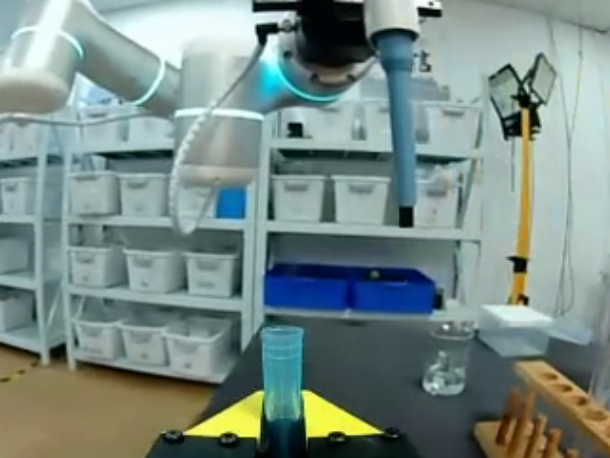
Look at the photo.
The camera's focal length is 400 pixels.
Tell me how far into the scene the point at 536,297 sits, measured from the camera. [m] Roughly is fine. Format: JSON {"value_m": 2.32}
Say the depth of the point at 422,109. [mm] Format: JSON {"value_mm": 1972}
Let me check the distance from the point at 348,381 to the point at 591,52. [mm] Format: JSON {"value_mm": 3238}
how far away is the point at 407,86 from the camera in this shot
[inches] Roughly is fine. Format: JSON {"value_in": 7}
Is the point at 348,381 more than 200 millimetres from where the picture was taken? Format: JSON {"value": true}
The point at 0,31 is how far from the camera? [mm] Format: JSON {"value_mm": 2549}
